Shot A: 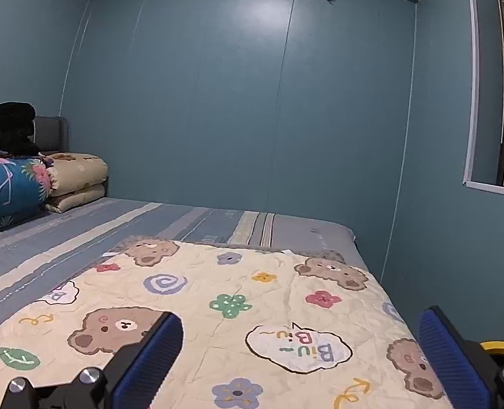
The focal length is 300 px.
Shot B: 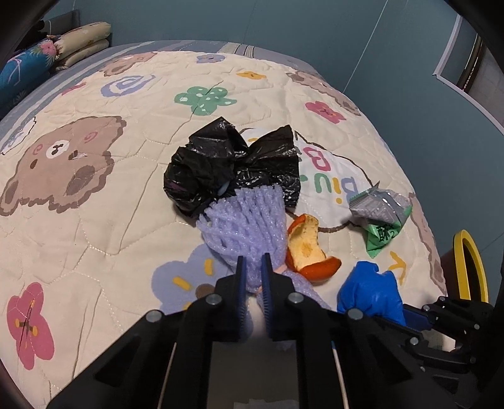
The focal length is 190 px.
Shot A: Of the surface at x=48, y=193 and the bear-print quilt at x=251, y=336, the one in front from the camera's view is the bear-print quilt at x=251, y=336.
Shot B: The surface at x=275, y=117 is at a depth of 0.3 m.
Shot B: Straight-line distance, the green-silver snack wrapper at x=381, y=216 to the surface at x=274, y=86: 0.3 m.
